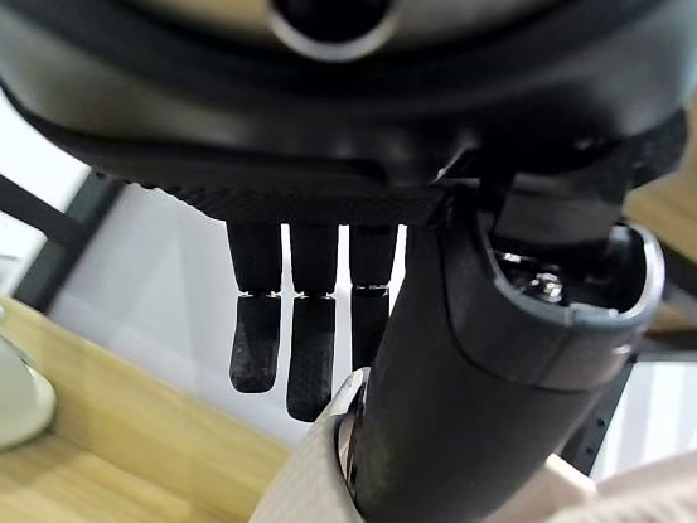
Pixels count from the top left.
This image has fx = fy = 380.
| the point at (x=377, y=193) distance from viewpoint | 6 cm. |
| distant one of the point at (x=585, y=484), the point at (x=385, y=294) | The point at (x=385, y=294). |
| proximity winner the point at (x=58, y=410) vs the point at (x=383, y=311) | The point at (x=383, y=311). |
